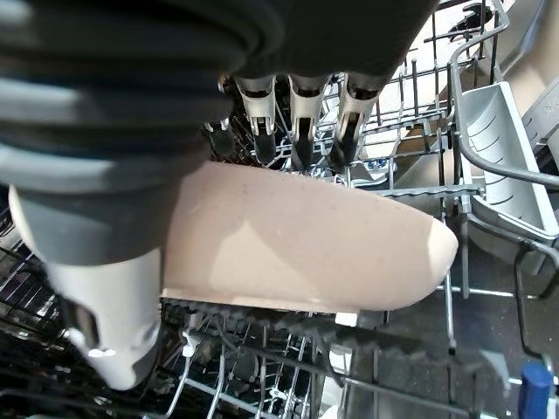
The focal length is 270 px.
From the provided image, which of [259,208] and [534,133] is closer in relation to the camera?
[259,208]

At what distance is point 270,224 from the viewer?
8.1 centimetres

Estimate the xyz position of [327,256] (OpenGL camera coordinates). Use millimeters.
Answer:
(19, -10, -86)

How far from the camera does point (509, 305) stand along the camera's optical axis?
19.9 centimetres

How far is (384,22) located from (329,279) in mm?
68

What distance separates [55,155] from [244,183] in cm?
4.4

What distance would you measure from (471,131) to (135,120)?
16.36 inches

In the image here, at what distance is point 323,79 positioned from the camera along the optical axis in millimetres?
96

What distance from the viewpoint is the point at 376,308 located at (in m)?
0.099

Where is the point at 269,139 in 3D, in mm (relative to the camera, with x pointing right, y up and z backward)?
(2, 49, -162)

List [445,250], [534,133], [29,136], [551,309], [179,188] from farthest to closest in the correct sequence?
[534,133] > [551,309] > [445,250] > [179,188] > [29,136]

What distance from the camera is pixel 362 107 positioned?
0.123 m

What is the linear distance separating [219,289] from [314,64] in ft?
0.223

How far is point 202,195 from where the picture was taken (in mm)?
78

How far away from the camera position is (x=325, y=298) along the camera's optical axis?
0.089 m

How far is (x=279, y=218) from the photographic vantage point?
0.266 feet

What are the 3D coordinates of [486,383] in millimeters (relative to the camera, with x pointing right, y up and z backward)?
(122, -89, -152)

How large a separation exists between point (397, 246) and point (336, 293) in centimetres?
2.5

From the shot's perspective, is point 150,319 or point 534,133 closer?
point 150,319

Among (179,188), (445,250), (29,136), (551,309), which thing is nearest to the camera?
(29,136)

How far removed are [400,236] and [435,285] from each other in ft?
0.089

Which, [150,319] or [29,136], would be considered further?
[150,319]

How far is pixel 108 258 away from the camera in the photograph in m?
0.063
